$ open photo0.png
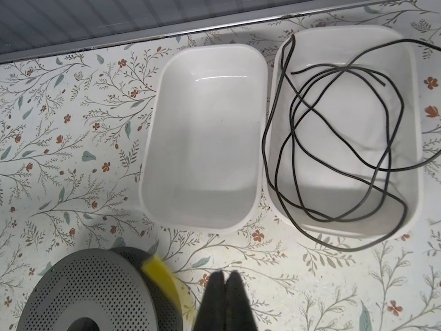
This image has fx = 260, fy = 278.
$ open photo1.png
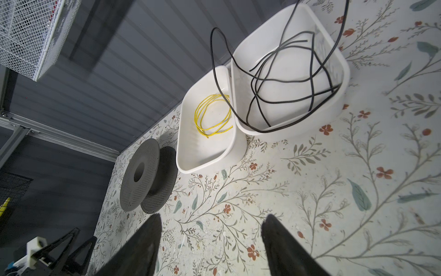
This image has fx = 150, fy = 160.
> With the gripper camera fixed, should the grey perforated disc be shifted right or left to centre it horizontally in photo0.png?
right
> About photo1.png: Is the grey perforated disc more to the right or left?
left
